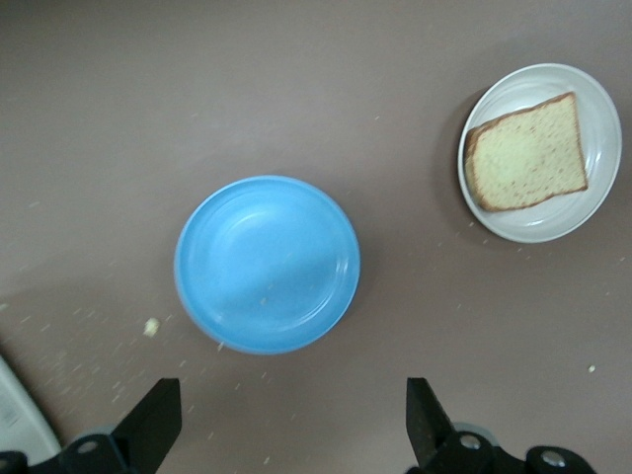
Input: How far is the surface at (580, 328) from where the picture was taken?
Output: The camera is 50.8cm from the surface at (580, 328).
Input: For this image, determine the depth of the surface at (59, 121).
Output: 39.0cm from the camera.
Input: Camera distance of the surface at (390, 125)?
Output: About 43.2cm from the camera.
